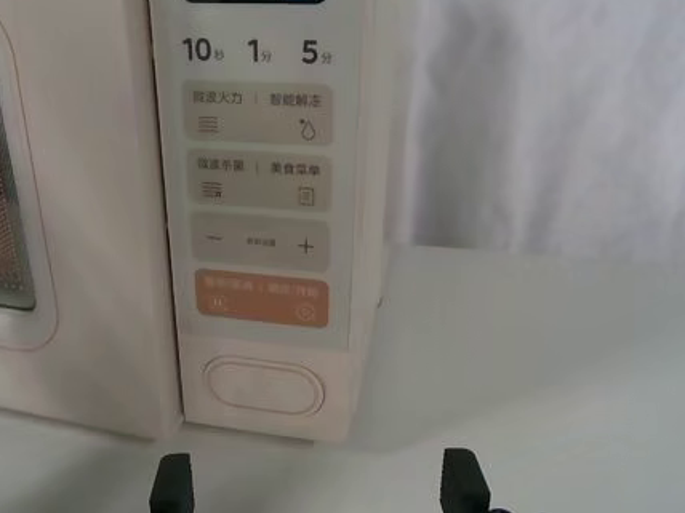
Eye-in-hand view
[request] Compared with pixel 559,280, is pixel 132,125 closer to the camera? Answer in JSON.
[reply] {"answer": true}
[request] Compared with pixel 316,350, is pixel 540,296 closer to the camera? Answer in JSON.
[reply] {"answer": false}
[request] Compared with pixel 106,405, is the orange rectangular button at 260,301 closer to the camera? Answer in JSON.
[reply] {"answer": true}
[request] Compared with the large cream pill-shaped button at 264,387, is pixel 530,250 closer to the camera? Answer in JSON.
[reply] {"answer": false}
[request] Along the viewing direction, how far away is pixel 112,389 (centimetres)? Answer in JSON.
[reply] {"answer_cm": 30.4}
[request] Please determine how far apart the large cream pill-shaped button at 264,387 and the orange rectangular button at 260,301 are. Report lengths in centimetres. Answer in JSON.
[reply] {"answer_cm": 4.6}
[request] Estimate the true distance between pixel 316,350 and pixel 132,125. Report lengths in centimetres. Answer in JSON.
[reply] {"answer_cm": 12.2}
